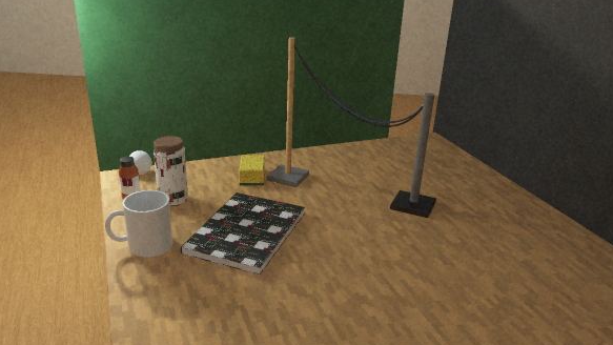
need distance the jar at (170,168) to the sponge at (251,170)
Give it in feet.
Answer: Around 0.7 ft.
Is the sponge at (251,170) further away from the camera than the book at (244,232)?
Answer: yep
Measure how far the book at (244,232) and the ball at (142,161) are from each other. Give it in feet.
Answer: roughly 1.2 ft
